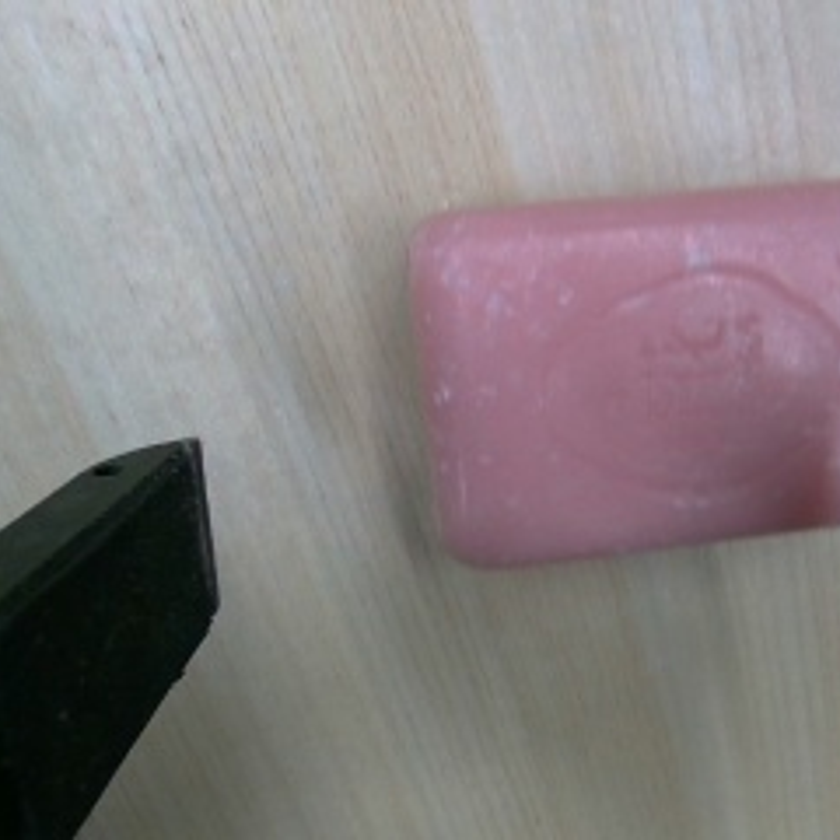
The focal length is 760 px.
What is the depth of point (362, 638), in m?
0.14
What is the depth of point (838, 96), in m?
0.13
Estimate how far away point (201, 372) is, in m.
0.13
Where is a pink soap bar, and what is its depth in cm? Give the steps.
Position in the image: (680, 341)
Opposite edges: (673, 198), (700, 540)
Apparent size = sqrt((700 - 673)**2 + (540 - 198)**2) = 343 px
True size ~ 4.9 cm
Depth = focal length * true size / apparent size = 760 * 4.9 / 343 = 10.9 cm
